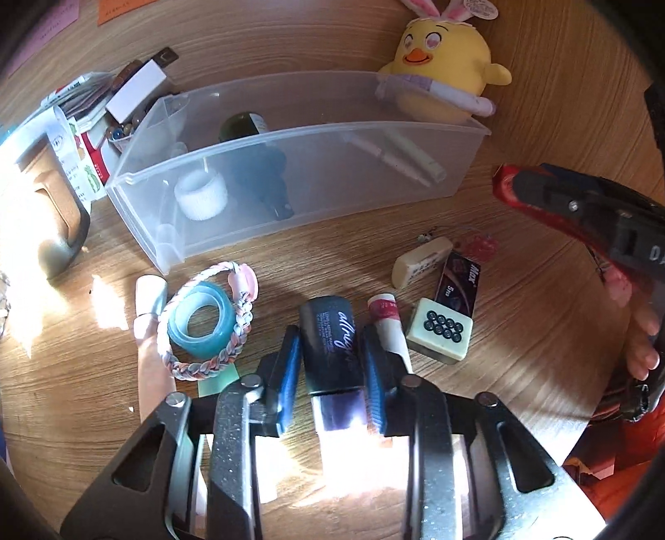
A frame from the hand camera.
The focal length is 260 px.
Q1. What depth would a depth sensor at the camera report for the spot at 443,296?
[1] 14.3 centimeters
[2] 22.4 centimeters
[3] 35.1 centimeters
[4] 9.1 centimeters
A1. 1

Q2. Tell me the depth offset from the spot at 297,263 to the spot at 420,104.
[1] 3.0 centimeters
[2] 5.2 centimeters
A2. 2

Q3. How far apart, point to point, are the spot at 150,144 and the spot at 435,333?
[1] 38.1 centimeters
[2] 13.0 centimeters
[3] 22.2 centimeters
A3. 3

